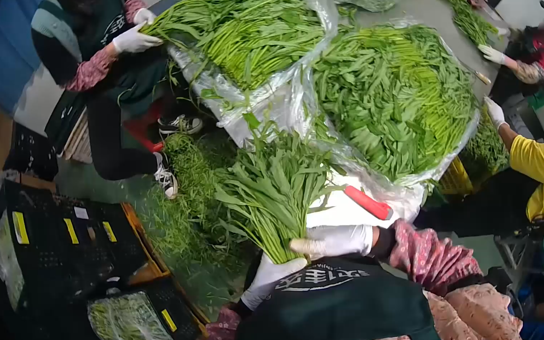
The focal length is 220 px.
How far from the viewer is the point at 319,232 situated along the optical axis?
0.334 m

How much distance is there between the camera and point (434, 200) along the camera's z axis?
0.976 metres

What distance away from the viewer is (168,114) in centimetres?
93.5

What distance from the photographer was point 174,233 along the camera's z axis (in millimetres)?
1164

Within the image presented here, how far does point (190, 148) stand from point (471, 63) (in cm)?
152.0

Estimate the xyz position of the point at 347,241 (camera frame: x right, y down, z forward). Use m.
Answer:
(0.111, 0.109, 0.304)

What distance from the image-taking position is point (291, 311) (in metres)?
0.235

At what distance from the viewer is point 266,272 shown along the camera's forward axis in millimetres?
345

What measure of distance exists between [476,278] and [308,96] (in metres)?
0.527

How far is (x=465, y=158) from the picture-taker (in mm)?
763

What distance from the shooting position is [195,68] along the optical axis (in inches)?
23.30

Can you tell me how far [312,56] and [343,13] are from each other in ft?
1.108

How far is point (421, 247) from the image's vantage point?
27.9cm

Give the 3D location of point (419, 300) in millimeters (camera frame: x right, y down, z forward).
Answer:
(167, 161, 185)

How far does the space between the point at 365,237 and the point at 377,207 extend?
202 mm

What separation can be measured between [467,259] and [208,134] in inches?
44.72

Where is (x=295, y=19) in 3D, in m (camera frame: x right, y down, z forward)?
(0.054, -0.419, 0.514)
